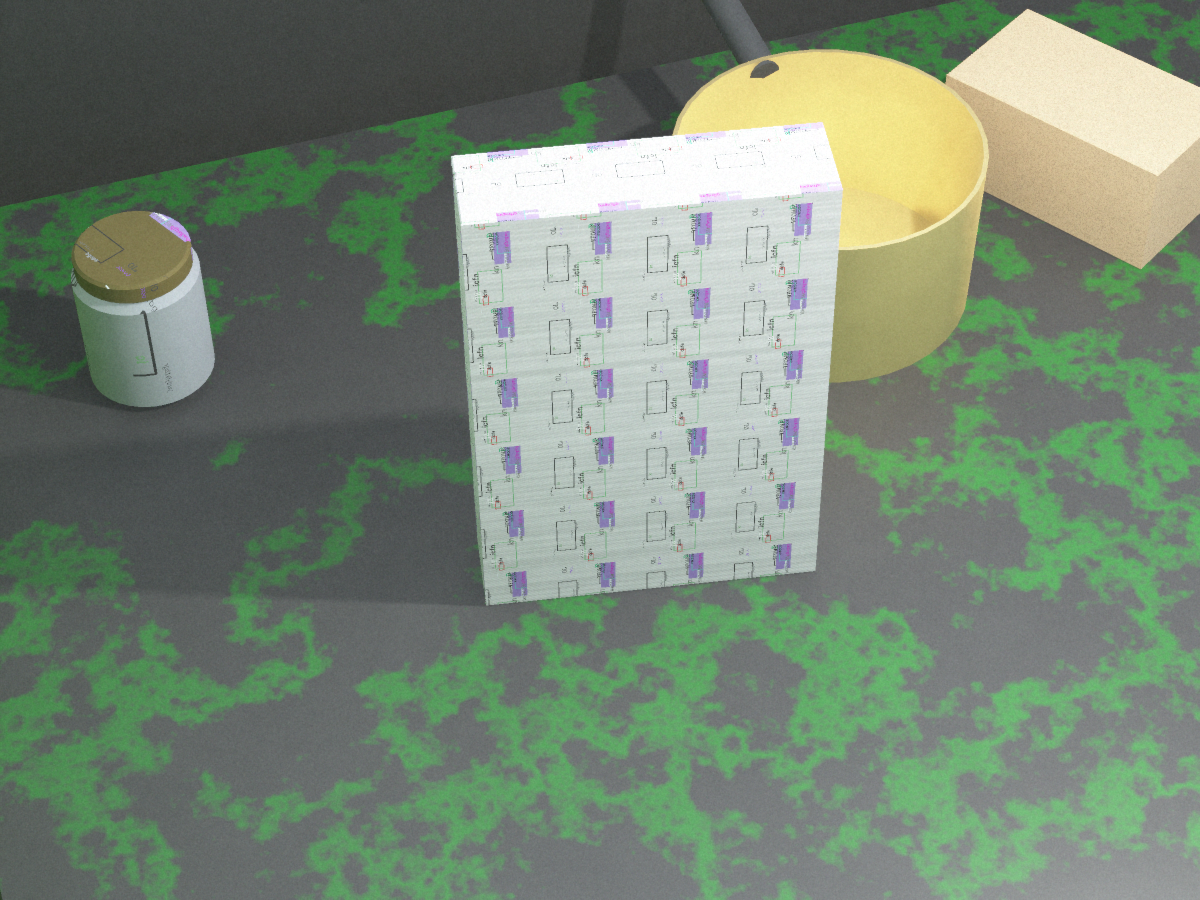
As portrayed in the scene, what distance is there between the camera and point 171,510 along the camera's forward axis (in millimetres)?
1582

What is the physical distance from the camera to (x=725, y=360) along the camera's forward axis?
1.41 m

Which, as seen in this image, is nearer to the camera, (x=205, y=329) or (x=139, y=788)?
(x=139, y=788)

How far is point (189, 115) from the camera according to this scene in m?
1.84

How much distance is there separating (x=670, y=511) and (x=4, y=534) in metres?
0.41

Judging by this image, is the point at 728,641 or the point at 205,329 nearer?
the point at 728,641

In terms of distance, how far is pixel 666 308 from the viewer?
137.2 centimetres

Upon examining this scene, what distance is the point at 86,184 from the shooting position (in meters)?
1.86

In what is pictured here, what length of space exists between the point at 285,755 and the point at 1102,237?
2.172ft

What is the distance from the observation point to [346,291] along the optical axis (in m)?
1.72

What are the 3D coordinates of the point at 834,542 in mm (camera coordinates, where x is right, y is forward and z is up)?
(141, 1557, -56)

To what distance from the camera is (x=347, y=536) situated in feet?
5.13

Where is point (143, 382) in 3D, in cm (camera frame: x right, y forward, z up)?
(-28.6, 162.1, 4.2)

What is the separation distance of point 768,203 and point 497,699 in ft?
1.11

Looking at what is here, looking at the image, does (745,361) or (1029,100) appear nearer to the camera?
(745,361)

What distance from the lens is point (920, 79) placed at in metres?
1.69

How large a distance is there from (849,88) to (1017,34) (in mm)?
136

